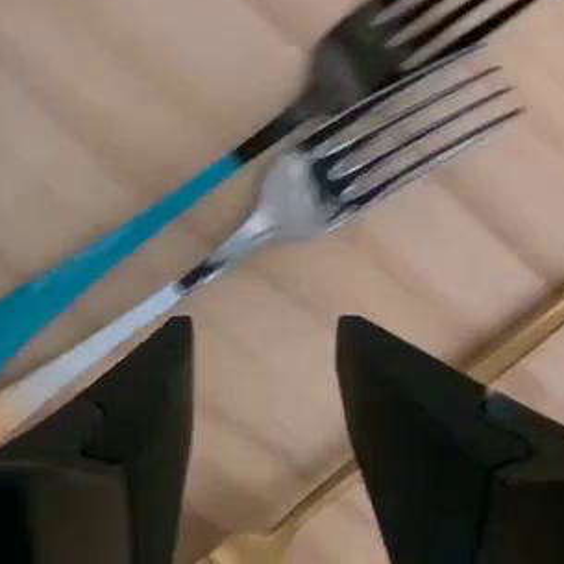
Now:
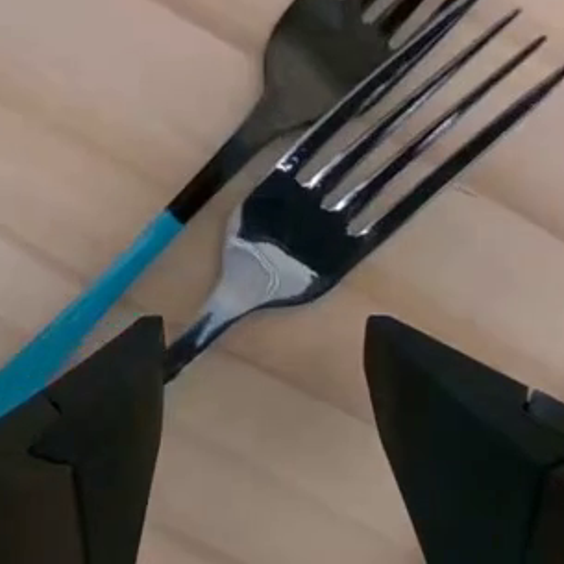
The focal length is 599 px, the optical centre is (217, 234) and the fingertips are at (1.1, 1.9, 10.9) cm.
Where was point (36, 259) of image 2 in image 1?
[113, 176]
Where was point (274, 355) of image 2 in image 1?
[278, 274]
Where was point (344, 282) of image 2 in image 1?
[335, 230]
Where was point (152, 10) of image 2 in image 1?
[236, 5]
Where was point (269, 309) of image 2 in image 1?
[280, 242]
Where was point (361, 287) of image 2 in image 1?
[346, 235]
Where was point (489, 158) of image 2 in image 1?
[450, 161]
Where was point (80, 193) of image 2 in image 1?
[157, 132]
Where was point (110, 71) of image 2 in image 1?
[195, 44]
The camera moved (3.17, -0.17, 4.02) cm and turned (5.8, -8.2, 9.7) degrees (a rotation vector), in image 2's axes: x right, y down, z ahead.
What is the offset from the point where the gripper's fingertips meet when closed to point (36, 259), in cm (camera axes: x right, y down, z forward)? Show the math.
Match in image 1: (113, 176)
Lens distortion: small
With the camera's turn undone = (113, 176) rotated by (-5.8, 8.2, -9.7) degrees = (197, 248)
Shift in x = 197 − 36 = 161 px
Pixels from centre = 197 − 217 = -20 px
Depth = (focal length × move right − pixels from centre × move ahead) ÷ shift = (599 × 3.17 − (-20) × 4.02) ÷ 161 = (1898.83 − (-80.4)) ÷ 161 = 1979.23 ÷ 161 = 12.3 cm
Right of the camera = (x − centre x) × depth ÷ focal length = (36 − 217) × 12.3 ÷ 599 = -3.7 cm
Down from the camera = (y − centre y) × depth ÷ focal length = (259 − 234) × 12.3 ÷ 599 = 0.5 cm
Offset = (right, down, depth) − fingertips = (-3.7, 0.5, 12.3) − (1.1, 1.9, 10.9) = (-4.8, -1.4, 1.4) cm
Would the fingertips close on that exact spot? no
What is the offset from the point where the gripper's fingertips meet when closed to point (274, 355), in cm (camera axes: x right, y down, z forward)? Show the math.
Match in image 1: (278, 274)
Lens distortion: small
With the camera's turn undone = (278, 274) rotated by (-5.8, 8.2, -9.7) degrees = (379, 318)
Shift in x = 379 − 274 = 105 px
Pixels from centre = 379 − 217 = 162 px
Depth = (focal length × move right − pixels from centre × move ahead) ÷ shift = (599 × 3.17 − 162 × 4.02) ÷ 105 = (1898.83 − 651.24) ÷ 105 = 1247.59 ÷ 105 = 11.9 cm
Right of the camera = (x − centre x) × depth ÷ focal length = (274 − 217) × 11.9 ÷ 599 = 1.1 cm
Down from the camera = (y − centre y) × depth ÷ focal length = (355 − 234) × 11.9 ÷ 599 = 2.4 cm
Offset = (right, down, depth) − fingertips = (1.1, 2.4, 11.9) − (1.1, 1.9, 10.9) = (0.0, 0.5, 1.0) cm
Would the fingertips close on that exact spot? maybe
